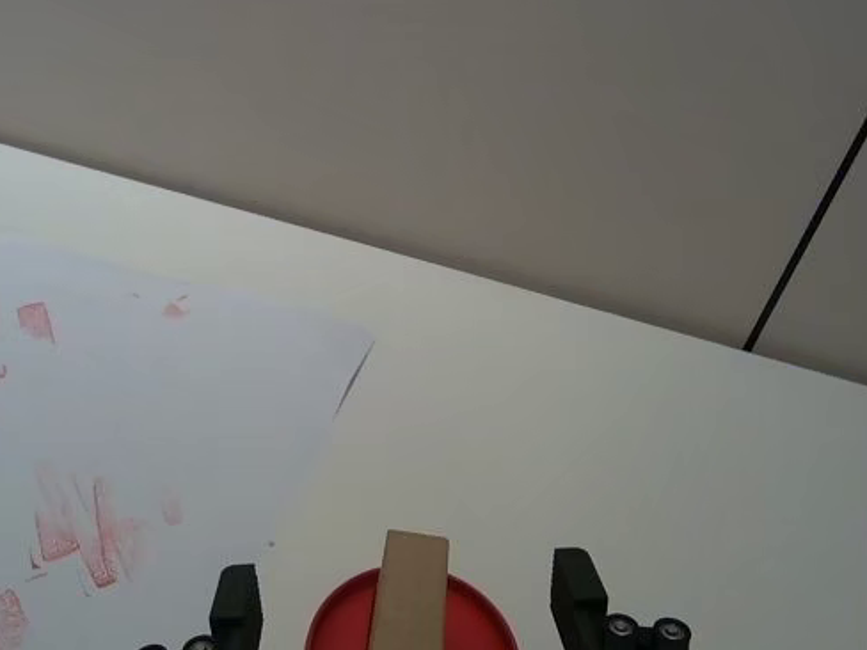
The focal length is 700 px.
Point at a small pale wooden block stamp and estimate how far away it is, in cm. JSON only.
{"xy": [407, 624], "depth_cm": 17.7}
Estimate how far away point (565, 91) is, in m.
0.322
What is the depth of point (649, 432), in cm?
30.3
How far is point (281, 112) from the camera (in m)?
0.375
